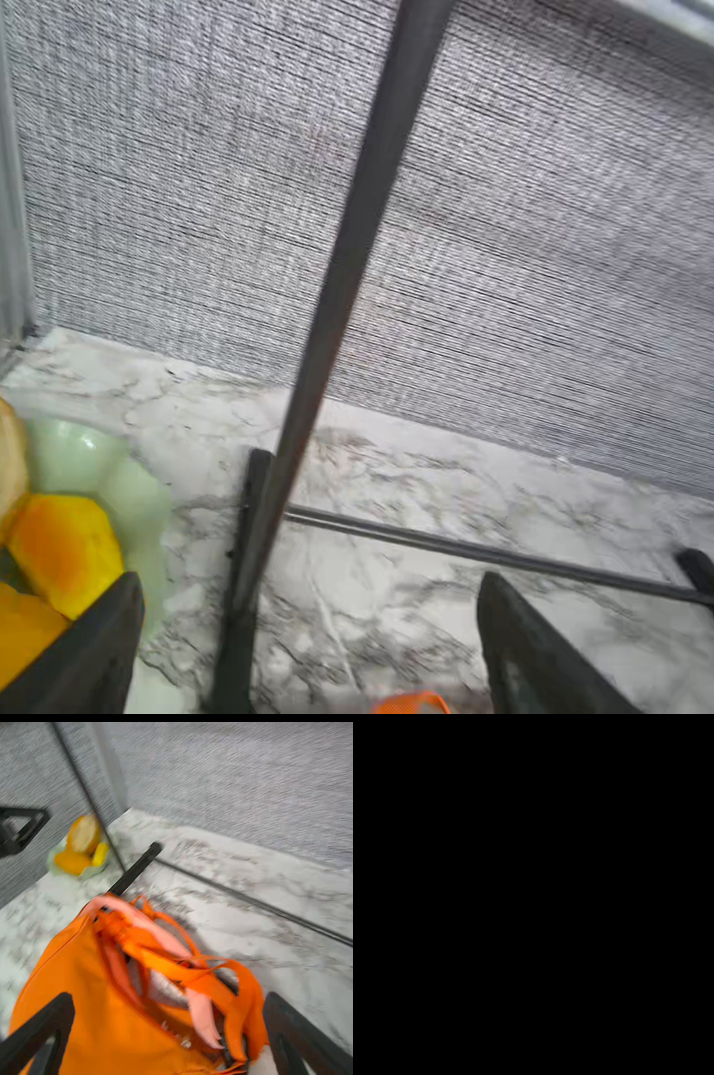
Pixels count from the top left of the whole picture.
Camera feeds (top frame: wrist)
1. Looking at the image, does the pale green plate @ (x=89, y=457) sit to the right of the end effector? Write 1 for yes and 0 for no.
0
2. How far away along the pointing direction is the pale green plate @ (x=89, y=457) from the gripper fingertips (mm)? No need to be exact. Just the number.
198
